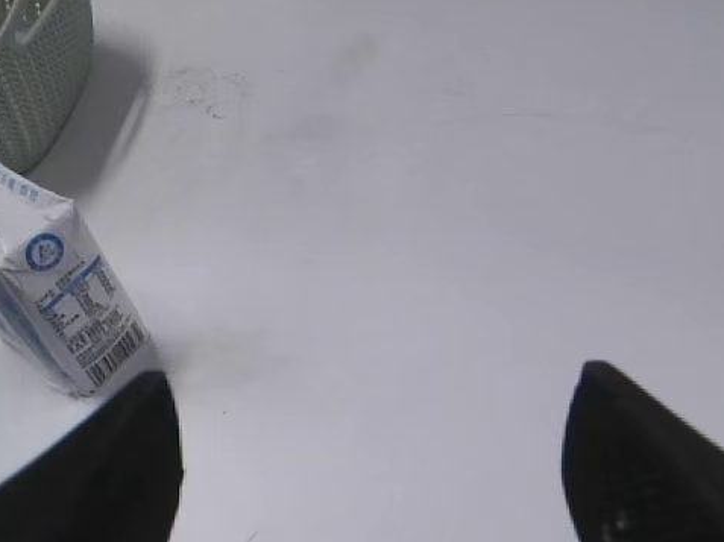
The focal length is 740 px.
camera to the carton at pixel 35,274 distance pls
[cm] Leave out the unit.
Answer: 26.5
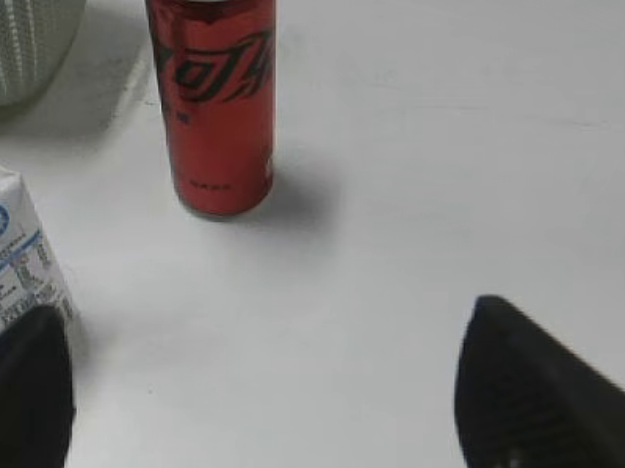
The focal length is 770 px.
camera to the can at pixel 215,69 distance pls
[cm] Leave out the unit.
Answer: 31.5
